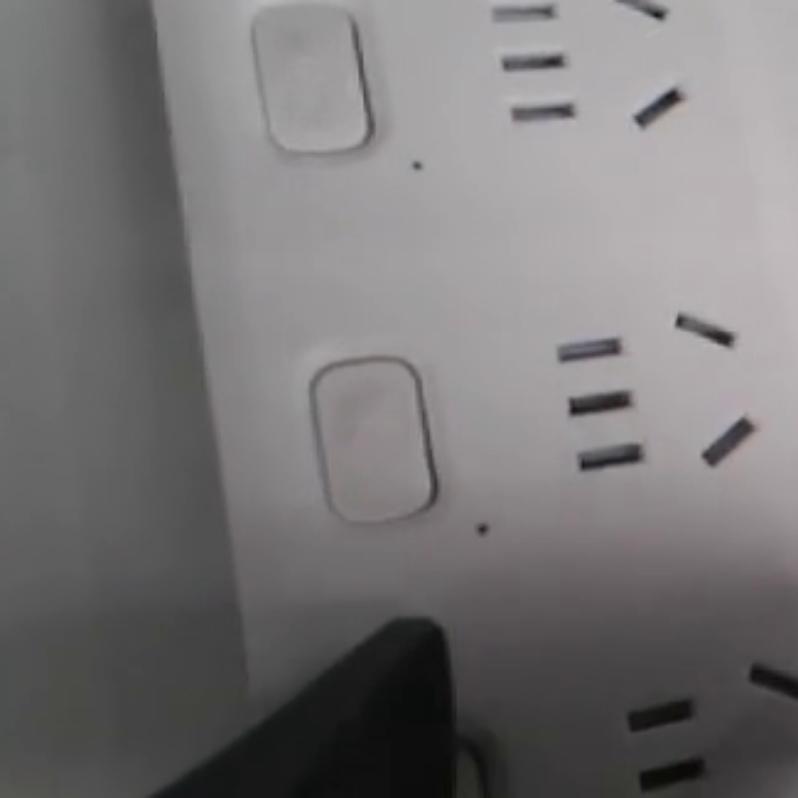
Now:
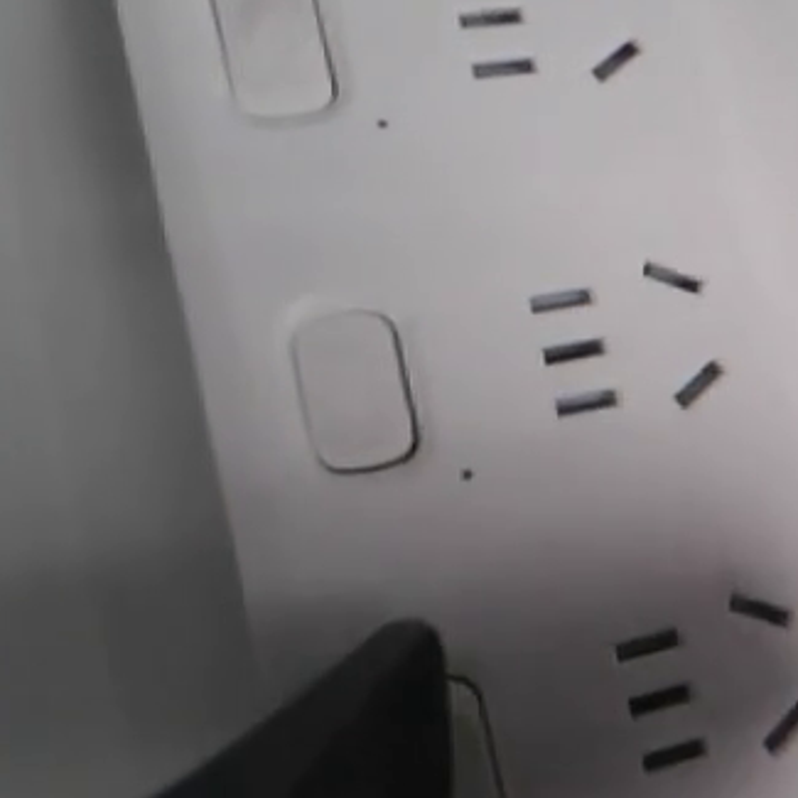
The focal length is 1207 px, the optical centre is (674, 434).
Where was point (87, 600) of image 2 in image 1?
out of view
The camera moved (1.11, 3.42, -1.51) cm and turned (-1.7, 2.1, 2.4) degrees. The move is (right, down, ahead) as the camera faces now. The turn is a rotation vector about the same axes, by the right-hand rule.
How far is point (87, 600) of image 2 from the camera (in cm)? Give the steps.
Same point in image 1: out of view, so can't triangulate
Estimated depth ≈ 14.6 cm
